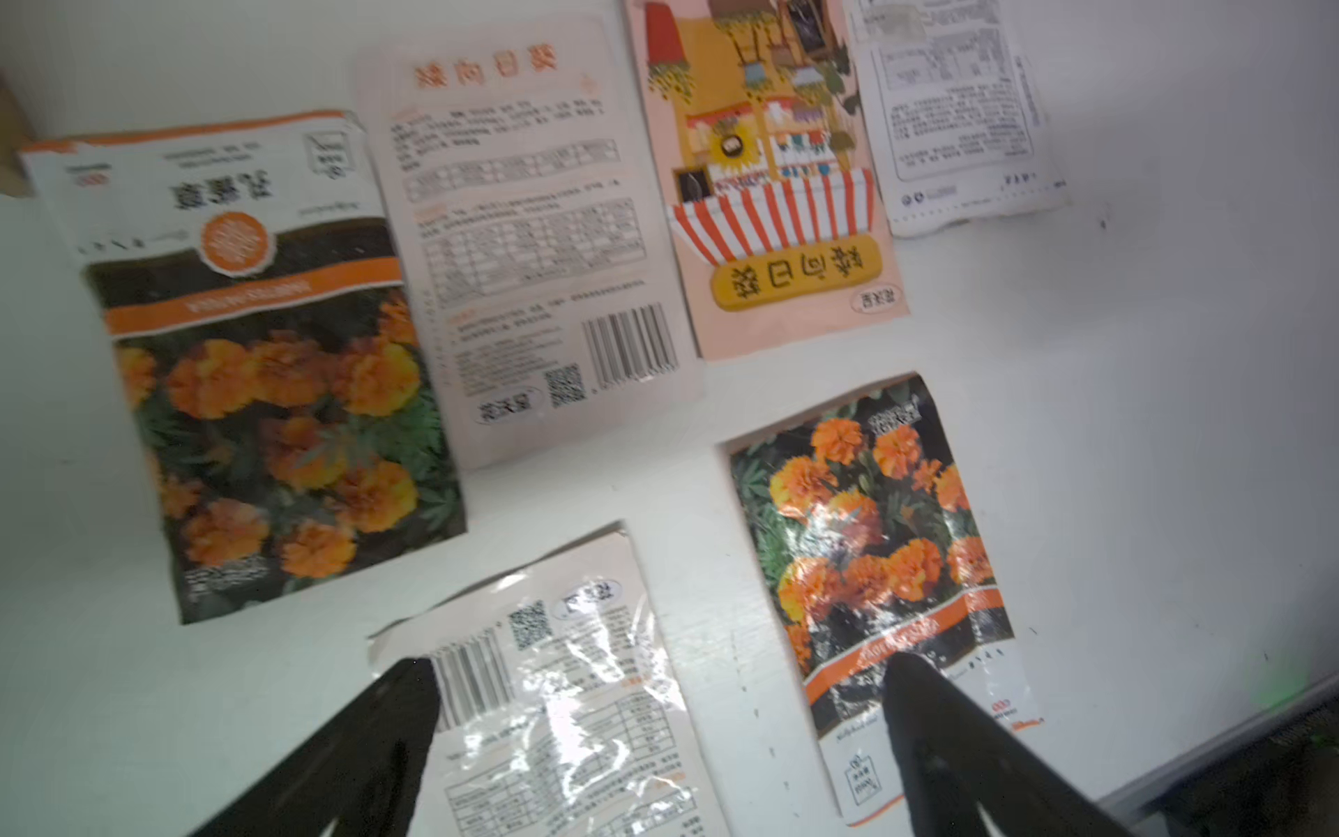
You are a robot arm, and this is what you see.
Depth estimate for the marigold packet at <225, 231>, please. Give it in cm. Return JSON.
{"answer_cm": 18.7}
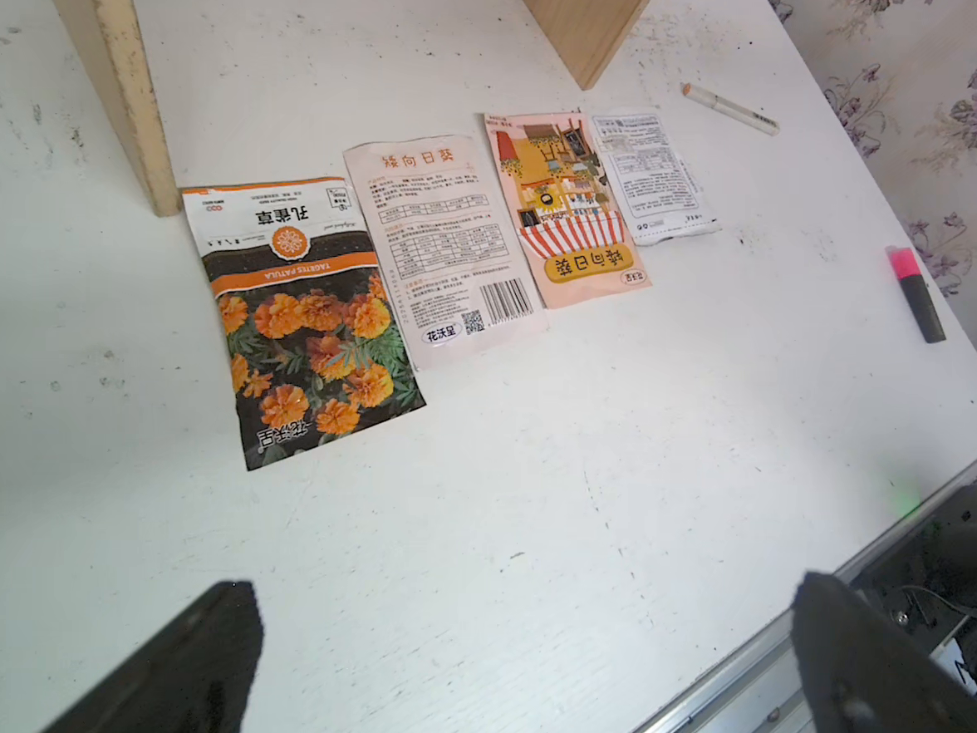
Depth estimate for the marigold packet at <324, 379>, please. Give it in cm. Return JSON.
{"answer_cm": 35.6}
